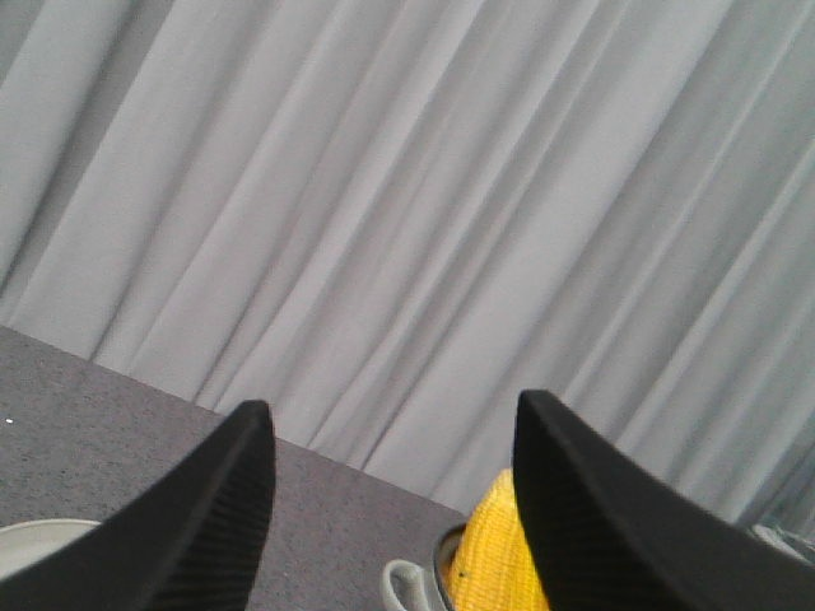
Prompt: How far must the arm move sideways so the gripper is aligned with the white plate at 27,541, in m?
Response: 0.246m to the left

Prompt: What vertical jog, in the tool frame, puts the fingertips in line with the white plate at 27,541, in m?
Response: 0.255m down

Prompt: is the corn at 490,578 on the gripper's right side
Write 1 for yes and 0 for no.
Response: 1

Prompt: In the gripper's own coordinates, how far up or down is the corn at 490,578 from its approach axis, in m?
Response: 0.298m down

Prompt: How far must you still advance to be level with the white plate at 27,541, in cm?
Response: 24.3cm

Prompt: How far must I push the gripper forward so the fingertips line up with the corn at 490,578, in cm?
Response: 24.6cm

